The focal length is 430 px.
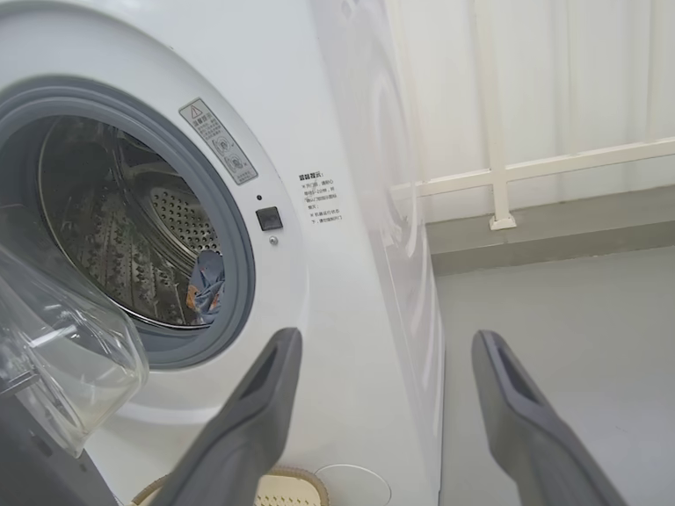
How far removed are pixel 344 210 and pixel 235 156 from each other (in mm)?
112

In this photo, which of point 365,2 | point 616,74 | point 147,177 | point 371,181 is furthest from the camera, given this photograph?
point 616,74

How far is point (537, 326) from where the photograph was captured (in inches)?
33.26

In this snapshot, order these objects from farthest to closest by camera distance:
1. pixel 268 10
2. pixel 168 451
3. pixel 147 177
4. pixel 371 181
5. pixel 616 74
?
pixel 616 74, pixel 147 177, pixel 168 451, pixel 371 181, pixel 268 10

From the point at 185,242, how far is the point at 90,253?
154 millimetres

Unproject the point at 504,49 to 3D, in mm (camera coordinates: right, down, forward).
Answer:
(395, -482, 999)

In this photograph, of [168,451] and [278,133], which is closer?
[278,133]

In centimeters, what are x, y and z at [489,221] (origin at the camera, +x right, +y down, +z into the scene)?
(41.1, -8.5, 113.7)

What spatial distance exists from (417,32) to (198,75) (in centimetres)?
80.3

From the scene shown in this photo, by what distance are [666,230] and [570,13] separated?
1.801 ft

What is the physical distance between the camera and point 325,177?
366 millimetres

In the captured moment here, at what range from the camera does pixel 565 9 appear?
0.935m

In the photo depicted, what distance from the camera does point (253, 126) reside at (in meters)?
0.362

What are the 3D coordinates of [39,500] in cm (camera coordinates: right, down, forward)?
(-15.5, 12.9, 22.6)

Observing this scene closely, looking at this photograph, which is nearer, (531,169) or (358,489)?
(358,489)

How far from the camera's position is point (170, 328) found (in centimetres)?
58.2

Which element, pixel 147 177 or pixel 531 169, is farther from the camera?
pixel 531 169

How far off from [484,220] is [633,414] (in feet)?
2.192

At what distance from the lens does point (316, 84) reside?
0.336 metres

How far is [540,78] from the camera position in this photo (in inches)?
39.69

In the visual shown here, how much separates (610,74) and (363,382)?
0.979 meters

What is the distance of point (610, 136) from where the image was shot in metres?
1.026

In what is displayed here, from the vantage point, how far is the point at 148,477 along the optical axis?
0.622 meters
